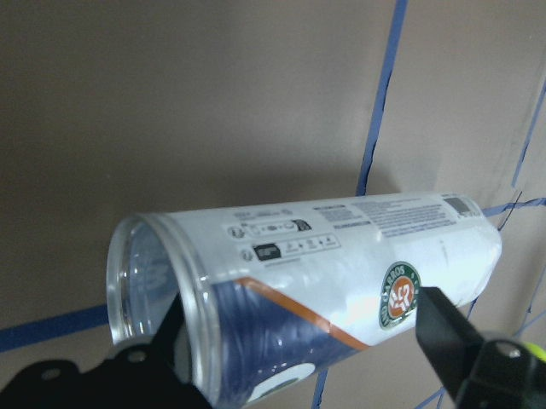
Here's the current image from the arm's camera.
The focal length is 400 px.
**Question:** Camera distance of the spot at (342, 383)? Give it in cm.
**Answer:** 32.8

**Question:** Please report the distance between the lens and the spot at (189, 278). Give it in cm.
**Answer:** 11.6

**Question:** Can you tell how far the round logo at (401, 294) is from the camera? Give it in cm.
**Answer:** 17.1

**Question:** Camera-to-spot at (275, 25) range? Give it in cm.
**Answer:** 17.6

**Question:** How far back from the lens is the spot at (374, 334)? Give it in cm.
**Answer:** 16.6

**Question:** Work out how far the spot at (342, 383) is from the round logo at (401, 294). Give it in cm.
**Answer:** 19.2

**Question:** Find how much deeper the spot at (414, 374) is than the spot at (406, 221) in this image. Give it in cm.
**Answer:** 22.8

